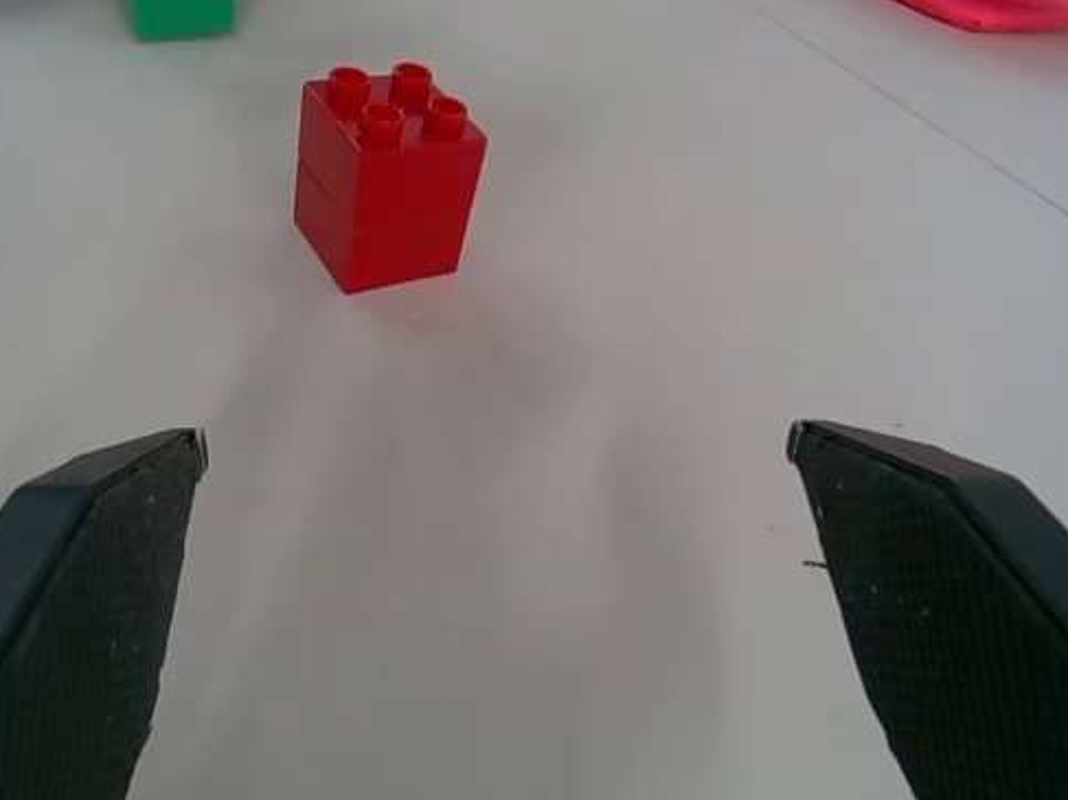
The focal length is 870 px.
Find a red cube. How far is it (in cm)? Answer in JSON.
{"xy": [391, 174], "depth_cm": 18.2}
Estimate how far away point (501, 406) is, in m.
0.185
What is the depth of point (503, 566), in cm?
15.6
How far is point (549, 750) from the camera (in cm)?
13.2
